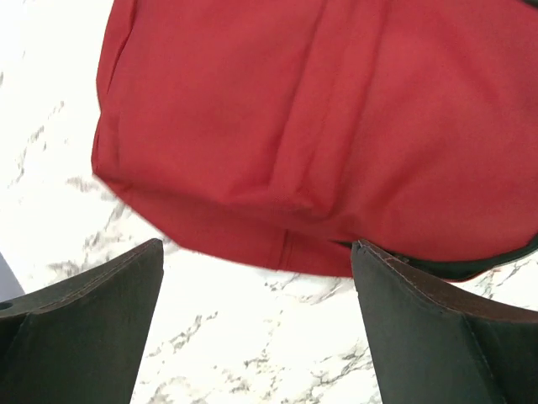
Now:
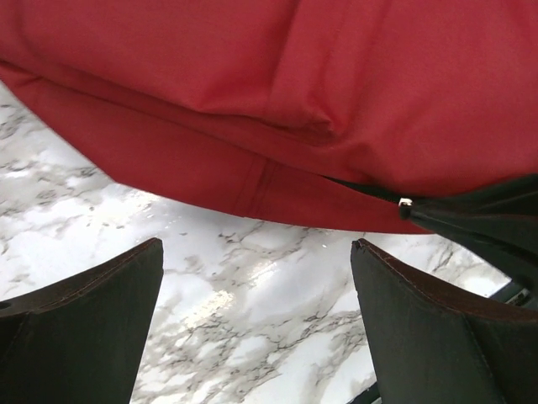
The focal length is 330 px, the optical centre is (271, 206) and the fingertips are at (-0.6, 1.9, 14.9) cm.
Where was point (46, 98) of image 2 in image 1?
[136, 197]
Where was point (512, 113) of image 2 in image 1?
[489, 177]
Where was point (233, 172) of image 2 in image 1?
[263, 239]
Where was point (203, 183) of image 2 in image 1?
[243, 247]
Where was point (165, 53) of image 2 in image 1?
[201, 168]
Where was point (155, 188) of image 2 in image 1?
[210, 251]
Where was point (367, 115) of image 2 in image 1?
[351, 193]
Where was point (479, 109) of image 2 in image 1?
[455, 177]
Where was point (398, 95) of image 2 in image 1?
[378, 174]
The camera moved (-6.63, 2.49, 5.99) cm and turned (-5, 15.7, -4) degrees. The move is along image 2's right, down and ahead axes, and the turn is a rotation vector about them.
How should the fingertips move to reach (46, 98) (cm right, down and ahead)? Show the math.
Match in image 1: (136, 197)
Lens distortion: small
Corrected for the turn = (136, 197) rotated by (5, -15.7, 4) degrees = (14, 149)
Parallax in y = 149 - 98 = 51 px
Pixels from centre = 149 - 206 = -57 px
Depth = (focal length * move down - pixels from centre * move ahead) / parallax = (330 * 2.49 - (-57) * 5.99) / 51 = (821.7 - (-341.43)) / 51 = 1163.13 / 51 = 22.8 cm
Right of the camera: about -15.8 cm
Down from the camera: about -7.5 cm
From the fingertips = (right, down, depth) - fingertips = (-15.8, -7.5, 22.8) - (-0.6, 1.9, 14.9) = (-15.2, -9.4, 7.9) cm
Would closing now pinch that exact spot? no
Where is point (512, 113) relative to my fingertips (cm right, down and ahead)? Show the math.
Match in image 1: (489, 177)
Lens distortion: small
Corrected for the turn = (489, 177) rotated by (5, -15.7, 4) degrees = (380, 164)
Parallax in x = 380 - 512 = -132 px
Pixels from centre = 380 - 271 = 109 px
Depth = (focal length * move right - pixels from centre * move ahead) / parallax = (330 * (-6.63) - 109 * 5.99) / (-132) = (-2187.9 - 652.91) / (-132) = -2840.81 / (-132) = 21.5 cm
Right of the camera: about 15.9 cm
Down from the camera: about -6.1 cm
From the fingertips = (right, down, depth) - fingertips = (15.9, -6.1, 21.5) - (-0.6, 1.9, 14.9) = (16.5, -8.0, 6.6) cm
Would closing now pinch that exact spot? no
